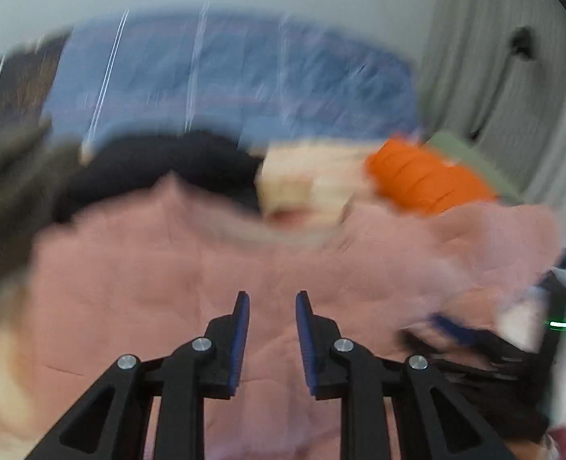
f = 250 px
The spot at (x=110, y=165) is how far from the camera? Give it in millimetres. 182 millimetres
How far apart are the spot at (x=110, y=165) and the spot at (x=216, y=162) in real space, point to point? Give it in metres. 0.106 metres
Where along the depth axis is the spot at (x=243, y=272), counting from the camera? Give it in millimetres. 187 millimetres
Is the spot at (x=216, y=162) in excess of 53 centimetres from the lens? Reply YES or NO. NO
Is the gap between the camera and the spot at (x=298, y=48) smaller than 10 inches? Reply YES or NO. NO
